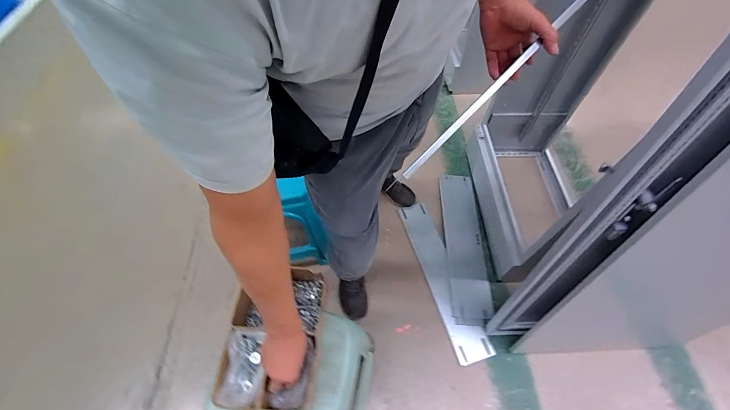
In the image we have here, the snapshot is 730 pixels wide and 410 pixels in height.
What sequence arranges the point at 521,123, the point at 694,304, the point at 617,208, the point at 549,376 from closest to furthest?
the point at 617,208
the point at 694,304
the point at 549,376
the point at 521,123

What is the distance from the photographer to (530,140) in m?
1.56

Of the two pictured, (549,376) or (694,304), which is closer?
(694,304)

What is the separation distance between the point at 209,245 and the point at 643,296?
1.63 metres

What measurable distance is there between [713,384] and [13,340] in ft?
8.48

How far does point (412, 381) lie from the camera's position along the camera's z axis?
42.28 inches

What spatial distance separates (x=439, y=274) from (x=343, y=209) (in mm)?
768

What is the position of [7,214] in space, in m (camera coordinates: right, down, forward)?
(-1.335, 0.034, 1.193)

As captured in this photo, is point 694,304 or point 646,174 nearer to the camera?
point 646,174

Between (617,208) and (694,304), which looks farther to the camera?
(694,304)

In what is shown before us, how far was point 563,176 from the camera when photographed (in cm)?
147.0

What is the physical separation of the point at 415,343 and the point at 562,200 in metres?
0.92

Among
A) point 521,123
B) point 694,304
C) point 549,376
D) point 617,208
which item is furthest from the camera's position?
point 521,123

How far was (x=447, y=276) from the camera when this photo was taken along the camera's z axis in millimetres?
1267

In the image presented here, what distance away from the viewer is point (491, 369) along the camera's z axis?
1111 millimetres

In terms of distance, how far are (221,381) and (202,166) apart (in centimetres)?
47.9

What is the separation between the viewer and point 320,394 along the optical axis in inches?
26.71

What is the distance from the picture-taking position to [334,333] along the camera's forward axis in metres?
0.74

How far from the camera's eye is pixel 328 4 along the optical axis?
21.3cm

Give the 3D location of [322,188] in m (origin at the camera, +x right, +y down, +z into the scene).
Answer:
(-0.084, -0.033, 0.623)

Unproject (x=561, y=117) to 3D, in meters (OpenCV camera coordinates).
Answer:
(0.896, -0.398, 1.457)

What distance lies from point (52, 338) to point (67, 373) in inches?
6.36

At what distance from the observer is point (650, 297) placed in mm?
1069
